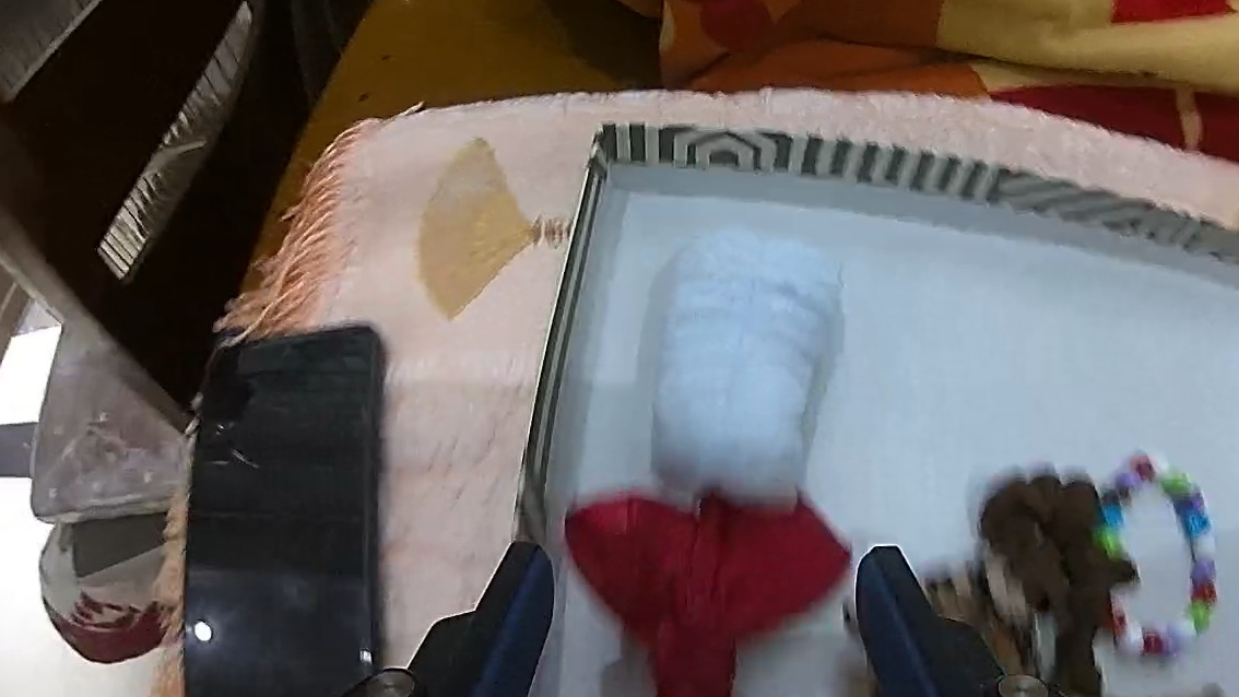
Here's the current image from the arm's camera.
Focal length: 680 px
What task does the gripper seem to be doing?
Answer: It seems to be picking up or placing a red bow-shaped item in a shallow box of small accessories.
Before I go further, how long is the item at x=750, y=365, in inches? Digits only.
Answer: 2.9
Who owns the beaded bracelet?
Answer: The photo can't tell us who owns the beaded bracelet.
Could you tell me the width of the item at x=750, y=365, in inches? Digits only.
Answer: 1.7
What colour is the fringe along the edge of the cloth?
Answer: Peach orange
